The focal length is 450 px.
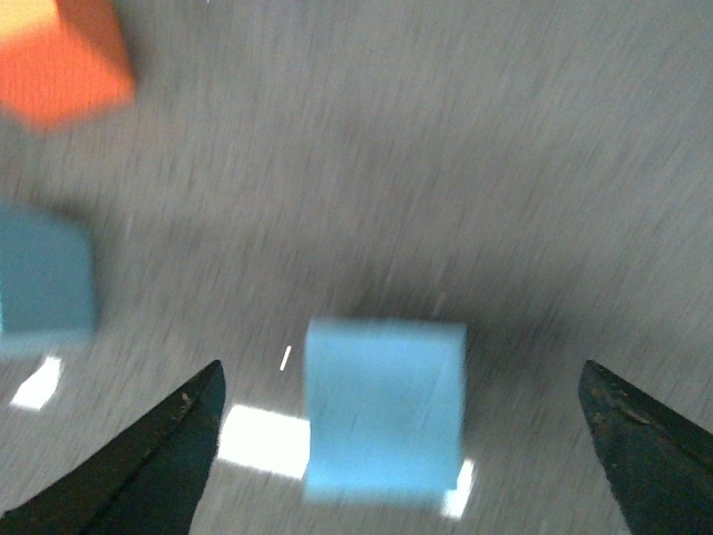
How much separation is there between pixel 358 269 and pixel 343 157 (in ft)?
0.22

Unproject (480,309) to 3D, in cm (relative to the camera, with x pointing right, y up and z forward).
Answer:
(6.6, -1.9, 23.6)

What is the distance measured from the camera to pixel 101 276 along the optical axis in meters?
0.24

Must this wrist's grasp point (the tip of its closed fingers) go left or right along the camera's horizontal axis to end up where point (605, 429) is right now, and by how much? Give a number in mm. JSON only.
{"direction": "right", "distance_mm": 44}

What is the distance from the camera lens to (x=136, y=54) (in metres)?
0.27

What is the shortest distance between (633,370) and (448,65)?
0.20 m

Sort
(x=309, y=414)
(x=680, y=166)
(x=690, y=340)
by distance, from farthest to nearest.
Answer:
1. (x=680, y=166)
2. (x=690, y=340)
3. (x=309, y=414)

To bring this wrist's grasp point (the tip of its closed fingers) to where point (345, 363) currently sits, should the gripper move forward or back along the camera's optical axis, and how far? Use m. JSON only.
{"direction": "forward", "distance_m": 0.050}

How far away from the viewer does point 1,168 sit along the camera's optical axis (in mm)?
253

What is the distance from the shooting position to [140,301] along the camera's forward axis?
0.24 m

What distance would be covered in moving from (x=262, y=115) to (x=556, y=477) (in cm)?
25.3

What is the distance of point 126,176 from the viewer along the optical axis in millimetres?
256

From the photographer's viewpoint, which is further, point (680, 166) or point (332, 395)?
point (680, 166)

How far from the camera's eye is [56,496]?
6.2cm

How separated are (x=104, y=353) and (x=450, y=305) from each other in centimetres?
18.4

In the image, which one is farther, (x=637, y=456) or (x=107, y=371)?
(x=107, y=371)

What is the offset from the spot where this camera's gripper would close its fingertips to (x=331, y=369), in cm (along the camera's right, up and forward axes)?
(-1.7, -1.0, 5.0)

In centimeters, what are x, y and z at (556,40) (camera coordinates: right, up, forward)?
(12.5, 14.6, 27.6)

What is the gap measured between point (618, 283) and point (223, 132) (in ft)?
0.79

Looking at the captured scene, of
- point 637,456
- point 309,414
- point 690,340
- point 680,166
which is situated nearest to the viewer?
point 637,456

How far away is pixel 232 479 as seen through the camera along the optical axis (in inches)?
8.36

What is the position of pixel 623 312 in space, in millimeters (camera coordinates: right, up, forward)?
(142, -21, 235)

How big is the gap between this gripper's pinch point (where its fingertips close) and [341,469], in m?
0.06

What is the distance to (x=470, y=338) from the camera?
0.762ft

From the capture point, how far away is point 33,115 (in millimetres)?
239

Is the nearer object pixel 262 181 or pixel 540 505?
pixel 540 505
